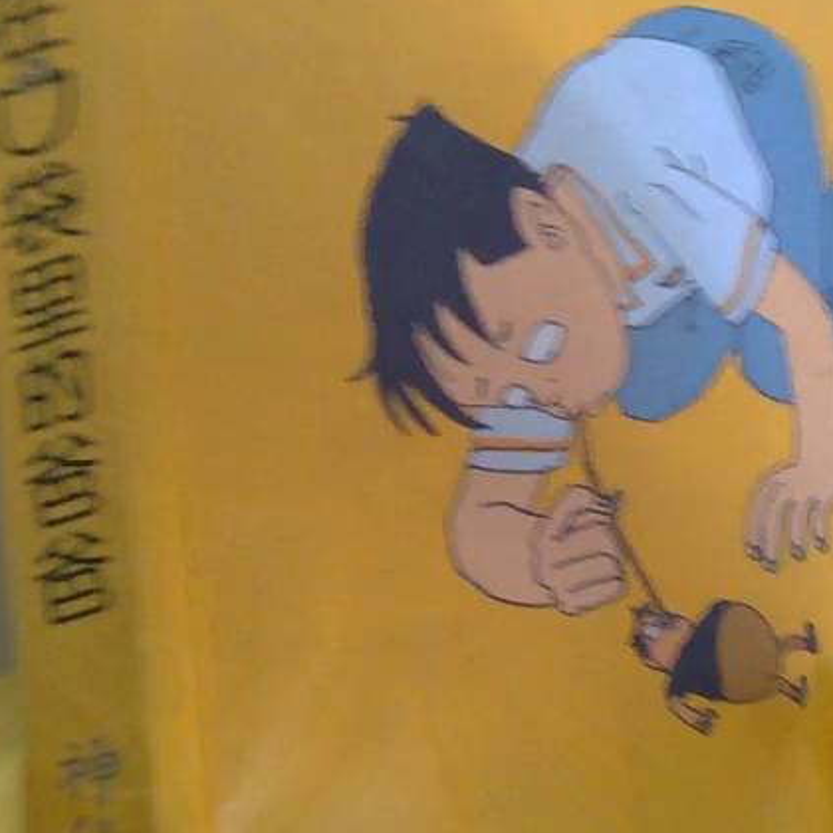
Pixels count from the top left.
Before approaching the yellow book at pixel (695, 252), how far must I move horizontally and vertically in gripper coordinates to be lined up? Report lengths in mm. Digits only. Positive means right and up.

[26, 46]

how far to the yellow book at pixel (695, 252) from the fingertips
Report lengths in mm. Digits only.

62

